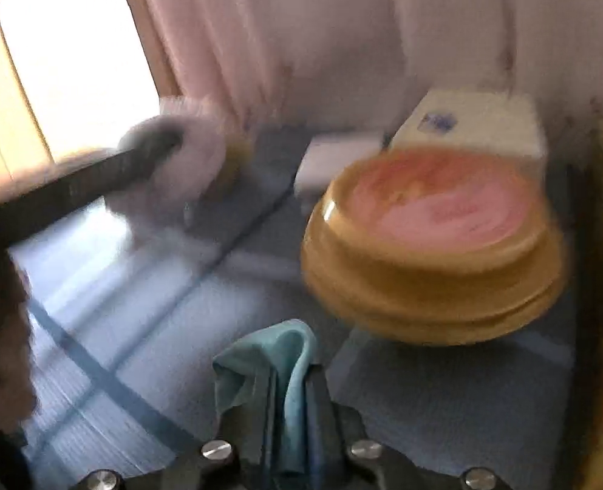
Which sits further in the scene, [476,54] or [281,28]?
[281,28]

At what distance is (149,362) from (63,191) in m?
0.103

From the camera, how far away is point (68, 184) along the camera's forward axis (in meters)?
0.112

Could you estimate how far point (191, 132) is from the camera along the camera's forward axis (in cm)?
20.0

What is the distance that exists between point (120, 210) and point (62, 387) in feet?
0.350

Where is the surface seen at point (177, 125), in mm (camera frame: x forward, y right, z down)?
(197, -70, -70)

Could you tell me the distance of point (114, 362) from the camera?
0.578 ft

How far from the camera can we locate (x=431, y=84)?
0.298 metres

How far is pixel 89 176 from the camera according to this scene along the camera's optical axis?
0.119 m

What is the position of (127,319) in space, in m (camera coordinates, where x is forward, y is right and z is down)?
(0.201, -0.104, 0.043)

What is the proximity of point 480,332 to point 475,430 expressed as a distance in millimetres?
39

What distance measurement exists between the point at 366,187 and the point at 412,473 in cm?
13.1

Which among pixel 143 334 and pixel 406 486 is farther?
pixel 143 334

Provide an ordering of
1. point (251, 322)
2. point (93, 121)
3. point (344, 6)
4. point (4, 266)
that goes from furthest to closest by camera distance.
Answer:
point (93, 121) → point (344, 6) → point (251, 322) → point (4, 266)

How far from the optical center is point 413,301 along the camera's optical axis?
0.461ft

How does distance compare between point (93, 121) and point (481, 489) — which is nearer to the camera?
point (481, 489)

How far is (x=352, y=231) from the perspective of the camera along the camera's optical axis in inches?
5.90

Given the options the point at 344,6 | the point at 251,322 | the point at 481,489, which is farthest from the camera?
the point at 344,6

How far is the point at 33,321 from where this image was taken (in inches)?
8.41

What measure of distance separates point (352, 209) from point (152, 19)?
476 mm

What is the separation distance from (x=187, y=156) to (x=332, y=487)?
0.180m

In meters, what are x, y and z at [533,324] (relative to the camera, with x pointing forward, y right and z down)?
(0.154, 0.115, 0.036)

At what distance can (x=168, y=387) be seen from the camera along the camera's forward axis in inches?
6.32
